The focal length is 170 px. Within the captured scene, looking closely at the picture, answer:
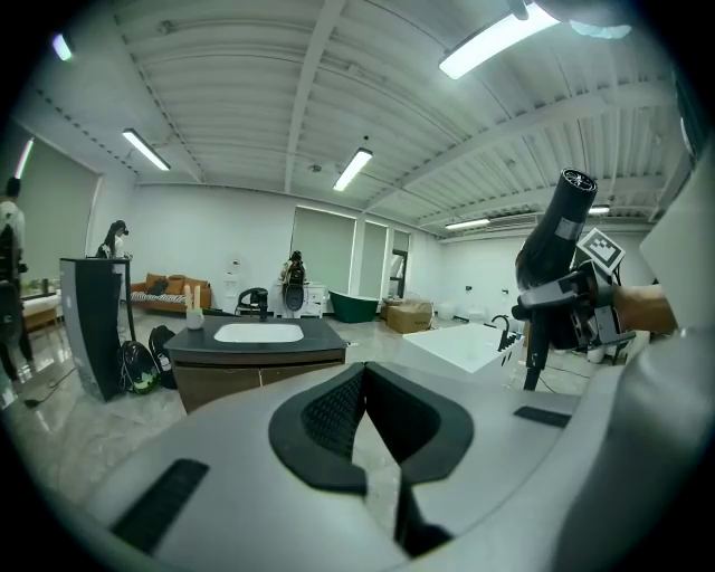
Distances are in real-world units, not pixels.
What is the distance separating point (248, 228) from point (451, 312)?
5750 millimetres

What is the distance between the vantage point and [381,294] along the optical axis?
4.70 m

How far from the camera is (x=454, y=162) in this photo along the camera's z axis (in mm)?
1737

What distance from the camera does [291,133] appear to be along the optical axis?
5.037 ft

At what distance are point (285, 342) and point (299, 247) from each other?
330.2cm

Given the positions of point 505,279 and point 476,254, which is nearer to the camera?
point 505,279

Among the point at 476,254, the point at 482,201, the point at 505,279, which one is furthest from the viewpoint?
the point at 476,254

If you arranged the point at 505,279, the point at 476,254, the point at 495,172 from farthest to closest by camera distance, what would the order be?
1. the point at 476,254
2. the point at 505,279
3. the point at 495,172

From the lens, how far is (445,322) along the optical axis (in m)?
4.30

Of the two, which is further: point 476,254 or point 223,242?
point 476,254

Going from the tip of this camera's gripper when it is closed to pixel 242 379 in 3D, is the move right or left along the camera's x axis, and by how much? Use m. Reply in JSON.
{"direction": "left", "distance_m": 0.494}

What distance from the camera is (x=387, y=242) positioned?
4593mm

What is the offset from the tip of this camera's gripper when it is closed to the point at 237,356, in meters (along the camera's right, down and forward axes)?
(-0.489, 0.232, 0.440)

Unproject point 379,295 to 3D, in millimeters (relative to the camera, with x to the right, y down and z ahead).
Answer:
(554, 301, 4682)

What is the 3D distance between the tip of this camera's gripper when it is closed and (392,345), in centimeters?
267.7

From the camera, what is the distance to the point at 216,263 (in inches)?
111.48

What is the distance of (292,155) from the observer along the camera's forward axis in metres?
1.98

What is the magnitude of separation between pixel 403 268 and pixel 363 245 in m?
1.59

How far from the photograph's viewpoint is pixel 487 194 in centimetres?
253.0

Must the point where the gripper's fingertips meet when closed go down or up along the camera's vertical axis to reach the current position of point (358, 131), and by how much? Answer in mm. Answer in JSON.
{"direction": "up", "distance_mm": 1953}

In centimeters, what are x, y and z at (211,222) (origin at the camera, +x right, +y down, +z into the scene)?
(-303.6, -127.6, 269.7)

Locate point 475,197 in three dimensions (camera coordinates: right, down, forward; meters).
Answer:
(2.296, -1.742, 2.739)

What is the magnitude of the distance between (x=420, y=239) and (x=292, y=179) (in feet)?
12.77

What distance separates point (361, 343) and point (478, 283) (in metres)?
3.90

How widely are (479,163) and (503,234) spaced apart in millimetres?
2475

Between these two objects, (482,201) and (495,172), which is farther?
(482,201)

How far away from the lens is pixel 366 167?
7.986 feet
